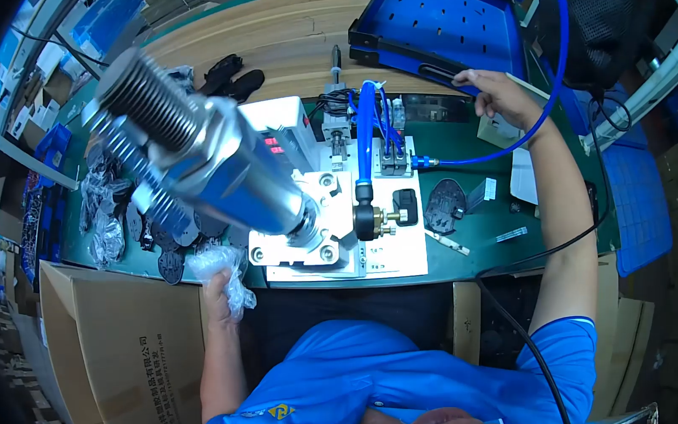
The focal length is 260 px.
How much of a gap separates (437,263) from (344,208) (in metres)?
0.378

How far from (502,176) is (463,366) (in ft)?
1.285

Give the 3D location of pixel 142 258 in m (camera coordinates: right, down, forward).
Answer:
(-0.551, 0.128, 0.559)

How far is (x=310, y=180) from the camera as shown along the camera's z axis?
172 millimetres

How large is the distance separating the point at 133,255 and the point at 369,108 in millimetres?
774

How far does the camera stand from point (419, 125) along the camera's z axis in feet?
1.754

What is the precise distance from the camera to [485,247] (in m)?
0.459

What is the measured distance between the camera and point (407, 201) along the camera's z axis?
0.450m

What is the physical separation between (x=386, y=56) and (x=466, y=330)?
652mm

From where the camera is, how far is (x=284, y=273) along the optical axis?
0.479 metres

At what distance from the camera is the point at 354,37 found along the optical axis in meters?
0.477

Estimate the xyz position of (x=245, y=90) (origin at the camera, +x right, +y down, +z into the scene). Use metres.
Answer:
(-0.250, -0.315, 0.595)

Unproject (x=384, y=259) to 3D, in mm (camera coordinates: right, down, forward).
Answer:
(80, 84, 450)

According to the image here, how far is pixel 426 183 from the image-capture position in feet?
1.648

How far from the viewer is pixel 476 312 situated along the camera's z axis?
0.546 meters

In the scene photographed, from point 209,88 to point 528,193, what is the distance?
2.686ft

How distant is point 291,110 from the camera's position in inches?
13.65
